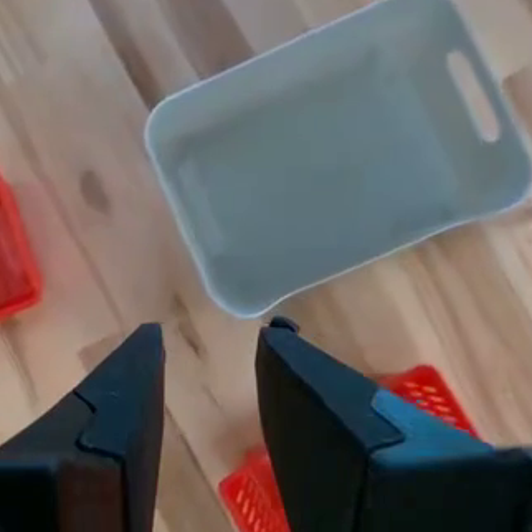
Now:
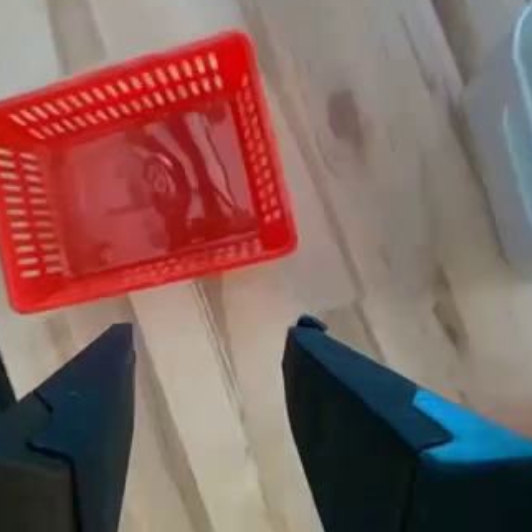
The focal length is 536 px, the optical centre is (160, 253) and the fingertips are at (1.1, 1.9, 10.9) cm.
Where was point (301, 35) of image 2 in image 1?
[54, 134]
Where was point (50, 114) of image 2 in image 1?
out of view
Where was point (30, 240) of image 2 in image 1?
out of view
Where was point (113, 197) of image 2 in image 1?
out of view
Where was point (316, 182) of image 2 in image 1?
[77, 242]
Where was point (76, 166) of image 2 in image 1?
out of view
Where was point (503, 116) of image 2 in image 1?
[168, 186]
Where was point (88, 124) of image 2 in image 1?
out of view
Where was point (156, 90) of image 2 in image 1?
out of view
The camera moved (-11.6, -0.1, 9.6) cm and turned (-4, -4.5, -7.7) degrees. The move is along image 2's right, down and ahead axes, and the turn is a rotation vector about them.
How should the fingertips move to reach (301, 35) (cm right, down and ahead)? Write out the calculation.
In image 1: (54, 134)
Lens distortion: small
With the camera's turn undone = (54, 134) rotated by (4, 4.5, 7.7) degrees = (115, 85)
Shift in x = 115 - 301 = -186 px
Pixels from centre = 115 - 160 = -45 px
Depth = (focal length * move right - pixels from centre * move ahead) / shift = (536 * (-11.6) - (-45) * 9.6) / (-186) = (-6217.6 - (-432)) / (-186) = -5785.6 / (-186) = 31.1 cm
Right of the camera ~ 8.2 cm
Down from the camera ~ -12.8 cm
Offset = (right, down, depth) - fingertips = (8.2, -12.8, 31.1) - (1.1, 1.9, 10.9) = (7.1, -14.7, 20.2) cm
Would the fingertips close on that exact spot? no
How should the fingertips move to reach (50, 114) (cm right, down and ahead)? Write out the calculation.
In image 1: out of view, so can't triangulate
Depth by eye ~ 29.8 cm
Right of the camera = (x - centre x) * depth / focal length = (50 - 160) * 29.8 / 536 = -6.1 cm
Down from the camera = (y - centre y) * depth / focal length = (114 - 253) * 29.8 / 536 = -7.7 cm
Offset = (right, down, depth) - fingertips = (-6.1, -7.7, 29.8) - (1.1, 1.9, 10.9) = (-7.2, -9.6, 18.9) cm
Would the fingertips close on that exact spot? no
